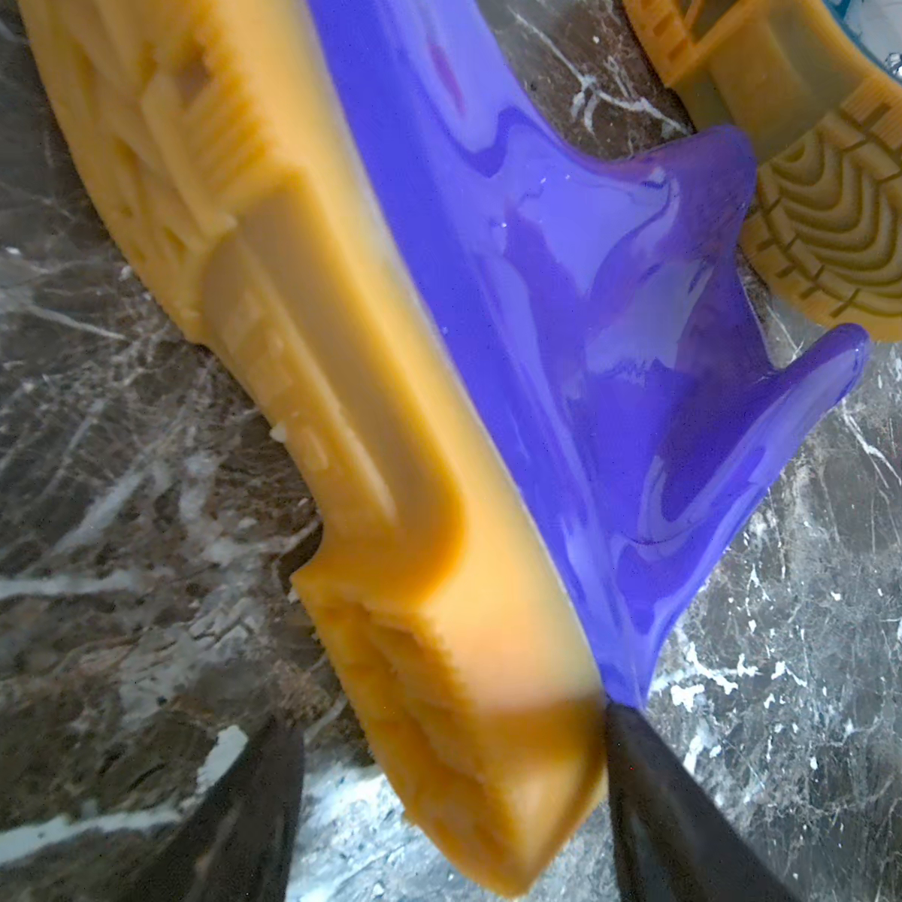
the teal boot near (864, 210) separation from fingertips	11.5 in
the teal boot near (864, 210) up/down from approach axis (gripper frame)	up: 3.0 in
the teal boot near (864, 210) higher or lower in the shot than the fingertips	higher
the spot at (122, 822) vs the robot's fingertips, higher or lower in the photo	lower
